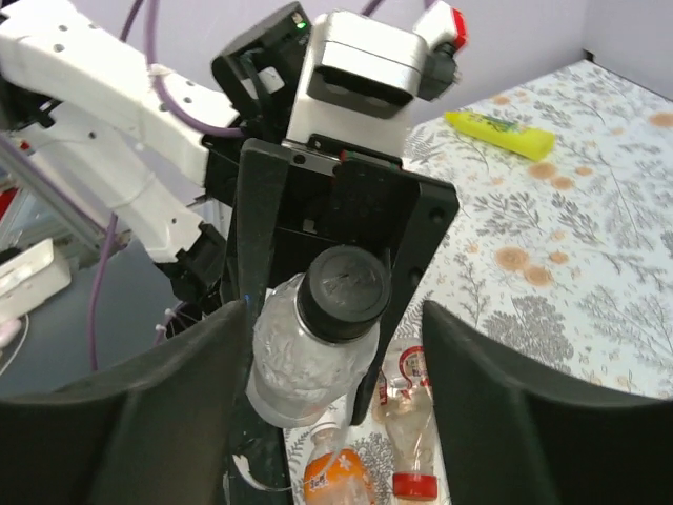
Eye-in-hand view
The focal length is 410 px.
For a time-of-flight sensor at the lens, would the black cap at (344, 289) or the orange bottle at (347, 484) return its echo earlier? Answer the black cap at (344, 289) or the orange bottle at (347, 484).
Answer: the black cap
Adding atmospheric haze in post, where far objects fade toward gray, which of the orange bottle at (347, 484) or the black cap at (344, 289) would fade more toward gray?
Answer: the orange bottle
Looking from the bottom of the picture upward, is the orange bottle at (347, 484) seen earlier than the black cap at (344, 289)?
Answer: yes
